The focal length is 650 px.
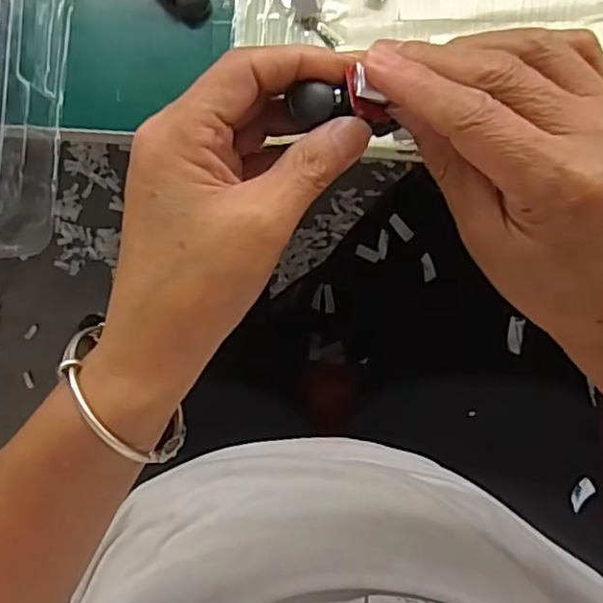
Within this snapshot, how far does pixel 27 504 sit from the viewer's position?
0.26m

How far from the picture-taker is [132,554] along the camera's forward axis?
15.94 inches

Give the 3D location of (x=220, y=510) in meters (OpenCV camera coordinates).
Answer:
(-0.049, 0.123, 0.398)

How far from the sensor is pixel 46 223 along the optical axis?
0.33m

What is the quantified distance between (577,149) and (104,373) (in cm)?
18.3

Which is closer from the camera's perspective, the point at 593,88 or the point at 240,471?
the point at 593,88

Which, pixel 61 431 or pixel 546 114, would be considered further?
pixel 61 431

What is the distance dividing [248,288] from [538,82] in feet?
0.40

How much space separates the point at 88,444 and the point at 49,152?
0.16 metres

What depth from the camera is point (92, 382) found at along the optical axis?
0.798 ft

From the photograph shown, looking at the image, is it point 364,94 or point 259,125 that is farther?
point 259,125

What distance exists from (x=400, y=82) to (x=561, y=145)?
0.06 metres

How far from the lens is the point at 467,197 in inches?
9.68

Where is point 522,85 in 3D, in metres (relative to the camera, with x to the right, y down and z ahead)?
(0.075, -0.074, 0.219)

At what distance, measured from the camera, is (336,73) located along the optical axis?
24.1 centimetres

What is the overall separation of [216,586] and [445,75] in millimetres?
276

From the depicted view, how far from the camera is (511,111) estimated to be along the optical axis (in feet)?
0.71

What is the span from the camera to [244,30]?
1.113 ft

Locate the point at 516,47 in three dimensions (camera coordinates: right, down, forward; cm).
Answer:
(7.6, -9.0, 22.6)

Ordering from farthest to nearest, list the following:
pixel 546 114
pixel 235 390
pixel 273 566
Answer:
1. pixel 235 390
2. pixel 273 566
3. pixel 546 114

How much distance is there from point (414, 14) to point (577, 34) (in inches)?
4.80

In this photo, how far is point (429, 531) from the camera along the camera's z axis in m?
0.37

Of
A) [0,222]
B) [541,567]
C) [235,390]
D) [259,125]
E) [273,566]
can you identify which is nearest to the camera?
[259,125]
